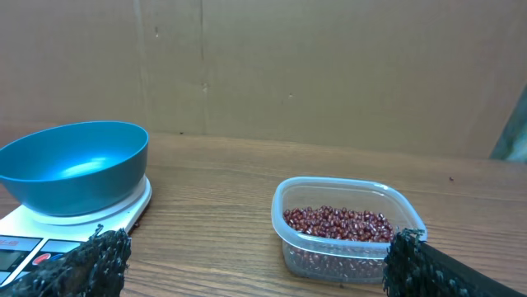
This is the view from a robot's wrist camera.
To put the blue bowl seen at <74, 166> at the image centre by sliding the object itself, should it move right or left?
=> Right.
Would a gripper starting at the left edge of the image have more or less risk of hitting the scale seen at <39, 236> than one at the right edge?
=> More.
